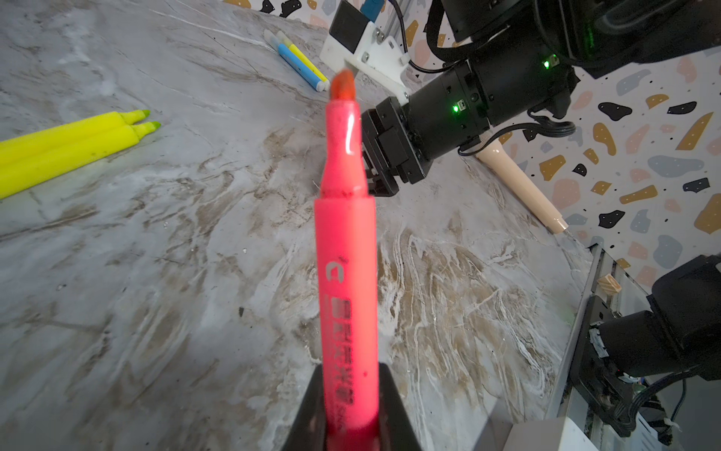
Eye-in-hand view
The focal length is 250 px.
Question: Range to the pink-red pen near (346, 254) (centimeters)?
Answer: 5.8

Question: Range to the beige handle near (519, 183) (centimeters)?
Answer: 48.8

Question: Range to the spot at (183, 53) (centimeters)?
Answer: 31.3

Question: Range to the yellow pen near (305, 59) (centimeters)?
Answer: 41.3

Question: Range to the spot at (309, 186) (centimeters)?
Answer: 28.0

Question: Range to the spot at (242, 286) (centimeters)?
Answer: 19.3

